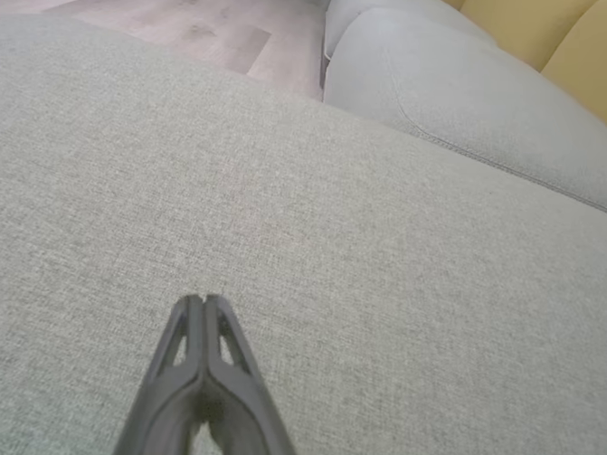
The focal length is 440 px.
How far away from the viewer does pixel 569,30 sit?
1.58m
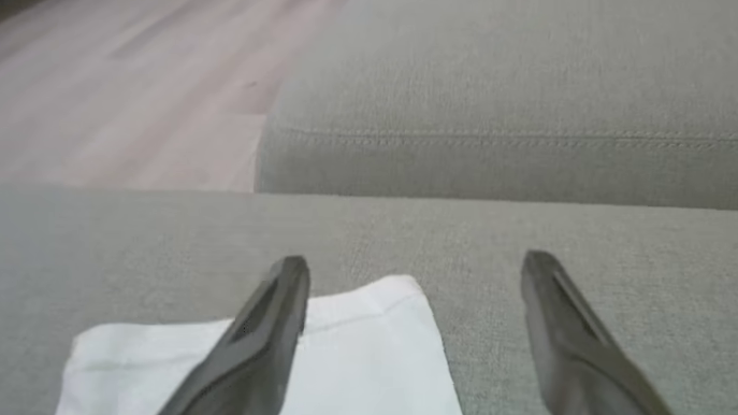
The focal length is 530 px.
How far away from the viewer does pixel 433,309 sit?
0.20m
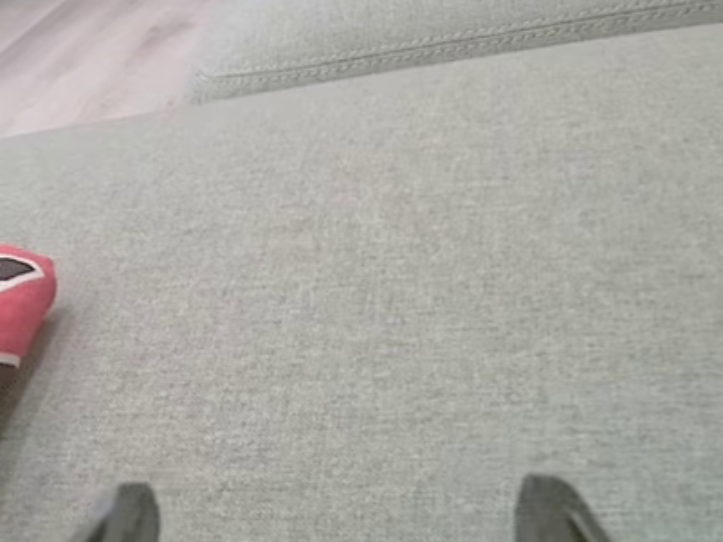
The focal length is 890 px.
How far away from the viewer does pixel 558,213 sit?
0.25m
